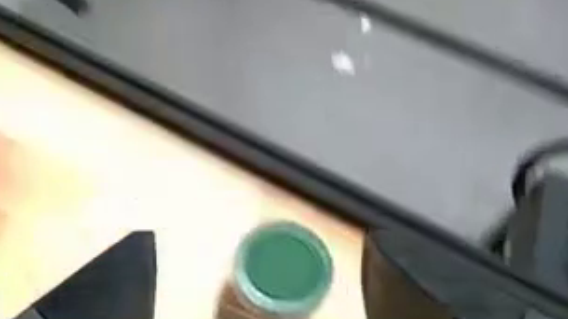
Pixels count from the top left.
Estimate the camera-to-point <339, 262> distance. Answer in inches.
15 inches
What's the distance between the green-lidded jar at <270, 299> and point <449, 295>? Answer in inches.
7 inches
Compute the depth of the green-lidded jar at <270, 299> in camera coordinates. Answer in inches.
10 inches
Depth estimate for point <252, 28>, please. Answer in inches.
66 inches
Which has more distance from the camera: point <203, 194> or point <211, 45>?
point <211, 45>
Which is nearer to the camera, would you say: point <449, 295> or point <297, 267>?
point <449, 295>
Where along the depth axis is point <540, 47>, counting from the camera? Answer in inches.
70 inches
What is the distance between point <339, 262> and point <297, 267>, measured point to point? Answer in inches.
5 inches
